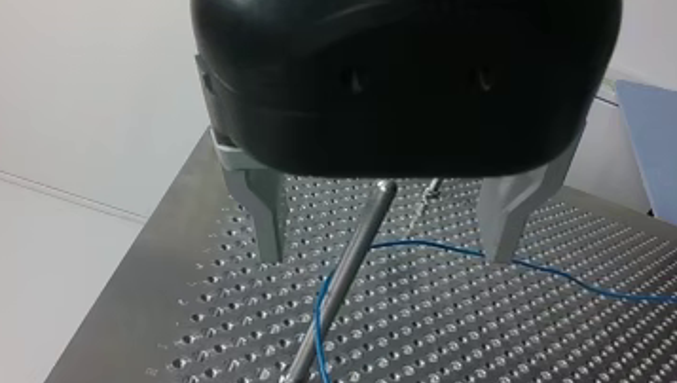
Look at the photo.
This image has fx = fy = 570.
* **Distance (the post at pixel (342, 287), pixel (602, 135)) (m):** 1.1
* **the post at pixel (342, 287) range from camera (m):** 0.3
* **pixel (12, 218) z-depth (m):** 1.3
* **distance camera to pixel (128, 67) (m):** 1.2
* **pixel (128, 78) to pixel (61, 285) straight line (m):** 0.5
* **range to pixel (602, 135) (m):** 1.2
